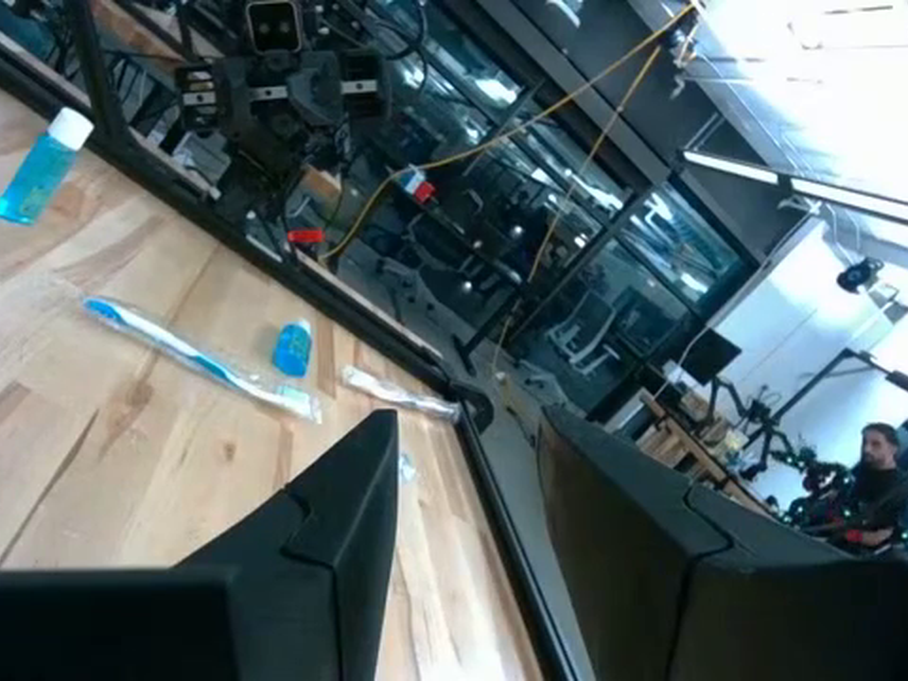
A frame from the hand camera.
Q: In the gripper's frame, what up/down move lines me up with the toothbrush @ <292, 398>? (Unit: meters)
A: 0.169 m down.
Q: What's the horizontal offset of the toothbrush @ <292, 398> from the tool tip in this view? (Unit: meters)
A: 0.116 m to the left.
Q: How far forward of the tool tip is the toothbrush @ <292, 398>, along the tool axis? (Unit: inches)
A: 14.1 in.
